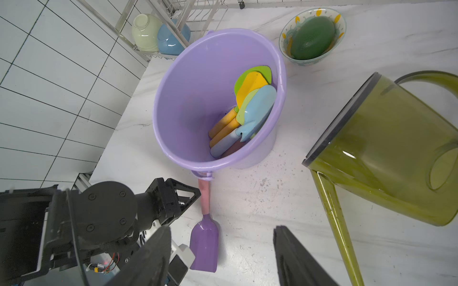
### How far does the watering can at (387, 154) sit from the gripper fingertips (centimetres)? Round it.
24 centimetres

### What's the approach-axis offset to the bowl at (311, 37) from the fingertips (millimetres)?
308 millimetres

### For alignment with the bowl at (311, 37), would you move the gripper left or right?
Right

